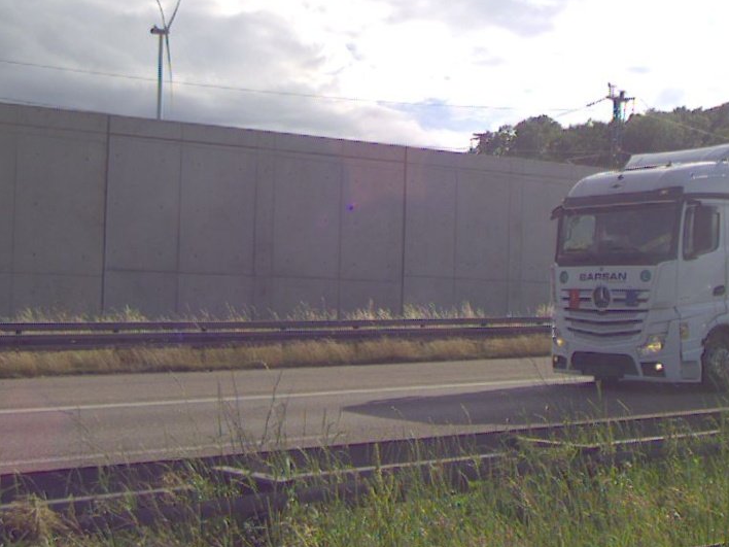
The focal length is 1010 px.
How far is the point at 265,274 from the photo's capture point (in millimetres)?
28698

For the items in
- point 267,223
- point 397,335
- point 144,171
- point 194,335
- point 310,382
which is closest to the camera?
point 310,382

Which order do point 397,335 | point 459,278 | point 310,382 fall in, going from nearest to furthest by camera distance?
point 310,382 < point 397,335 < point 459,278

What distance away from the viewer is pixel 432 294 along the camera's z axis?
32.7 m

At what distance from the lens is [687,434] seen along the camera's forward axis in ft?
18.6

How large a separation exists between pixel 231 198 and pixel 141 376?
39.4ft

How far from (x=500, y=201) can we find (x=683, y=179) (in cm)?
1673

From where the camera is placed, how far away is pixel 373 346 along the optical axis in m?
23.0

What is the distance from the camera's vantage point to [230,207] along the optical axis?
28.0m

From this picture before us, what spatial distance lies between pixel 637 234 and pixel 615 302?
1208mm

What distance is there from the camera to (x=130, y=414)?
11.5m

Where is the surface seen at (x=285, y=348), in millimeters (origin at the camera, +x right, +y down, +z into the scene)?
(-1710, 1537, 21493)

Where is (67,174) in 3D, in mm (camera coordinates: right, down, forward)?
(-7520, -2412, 24972)

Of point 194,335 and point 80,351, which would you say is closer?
point 80,351

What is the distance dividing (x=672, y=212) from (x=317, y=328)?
7.63 m

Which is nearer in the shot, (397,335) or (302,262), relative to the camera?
(397,335)

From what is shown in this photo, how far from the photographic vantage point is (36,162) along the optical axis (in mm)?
24471

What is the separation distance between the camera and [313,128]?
29708 mm

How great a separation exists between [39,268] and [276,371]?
31.3 ft

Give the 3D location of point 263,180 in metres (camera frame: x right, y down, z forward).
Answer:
(-2.93, -2.53, 28.63)

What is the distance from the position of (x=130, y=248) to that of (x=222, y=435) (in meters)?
16.9

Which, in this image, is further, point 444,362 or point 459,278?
point 459,278

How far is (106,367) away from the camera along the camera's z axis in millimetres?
18274
